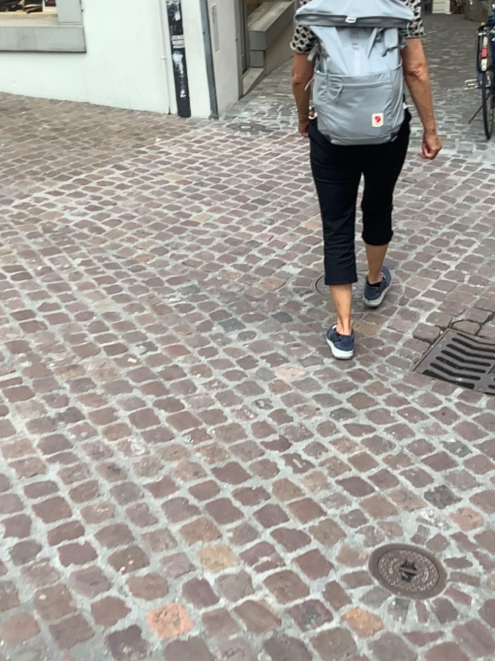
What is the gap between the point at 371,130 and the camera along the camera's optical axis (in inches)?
104

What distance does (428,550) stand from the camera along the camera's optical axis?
2.17 meters

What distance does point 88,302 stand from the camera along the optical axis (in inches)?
134

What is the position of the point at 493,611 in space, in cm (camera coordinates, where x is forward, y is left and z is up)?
(198, -61, -70)

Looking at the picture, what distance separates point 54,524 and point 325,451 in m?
0.86

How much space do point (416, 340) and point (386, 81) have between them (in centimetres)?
106

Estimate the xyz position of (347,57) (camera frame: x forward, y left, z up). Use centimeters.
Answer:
(255, -32, 86)

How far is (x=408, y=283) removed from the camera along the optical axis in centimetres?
365

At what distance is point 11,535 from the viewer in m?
2.14

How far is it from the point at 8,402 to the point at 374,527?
1.28 meters

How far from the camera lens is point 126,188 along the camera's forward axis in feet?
15.2

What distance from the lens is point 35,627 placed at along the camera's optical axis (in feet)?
6.15

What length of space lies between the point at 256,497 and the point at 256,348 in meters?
0.88

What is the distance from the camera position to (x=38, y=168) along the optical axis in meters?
4.88

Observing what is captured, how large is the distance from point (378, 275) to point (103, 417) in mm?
1424

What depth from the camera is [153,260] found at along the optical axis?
381 cm

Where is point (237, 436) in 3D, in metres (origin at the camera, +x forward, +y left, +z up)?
(2.60, 0.03, -0.34)

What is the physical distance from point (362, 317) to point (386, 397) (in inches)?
24.1
